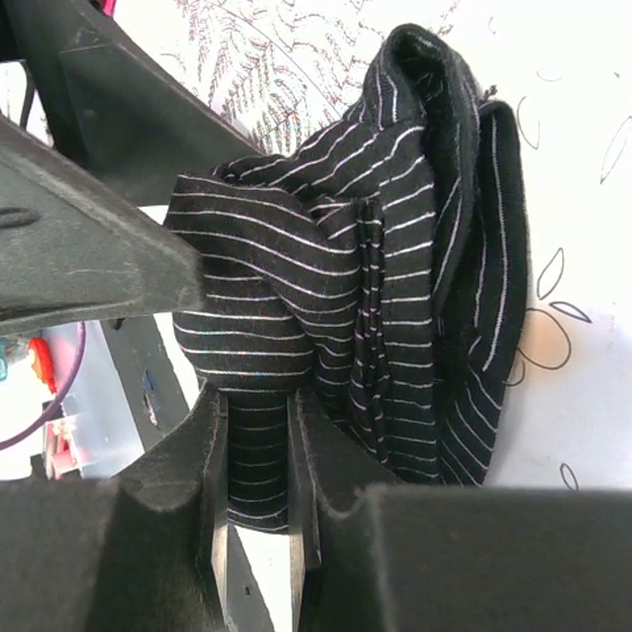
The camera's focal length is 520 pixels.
Lateral offset, tool tip to the striped cloth at [364, 253]? Measure in m.
Right by 0.022 metres
